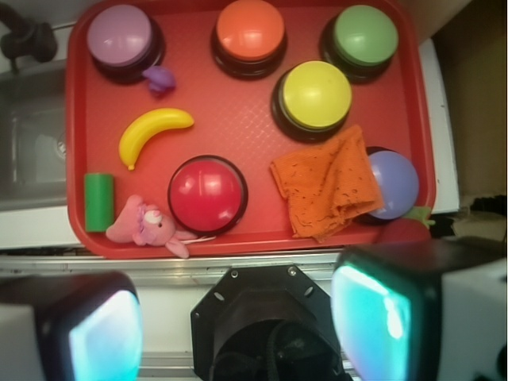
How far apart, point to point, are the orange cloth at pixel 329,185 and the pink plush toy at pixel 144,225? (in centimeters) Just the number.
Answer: 19
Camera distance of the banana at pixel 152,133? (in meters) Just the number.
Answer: 0.27
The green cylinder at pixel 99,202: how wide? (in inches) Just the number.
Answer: 1
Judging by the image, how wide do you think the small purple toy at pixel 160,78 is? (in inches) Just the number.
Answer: 1
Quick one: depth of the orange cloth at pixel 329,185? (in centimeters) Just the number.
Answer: 26
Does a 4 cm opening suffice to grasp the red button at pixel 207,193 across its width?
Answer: no
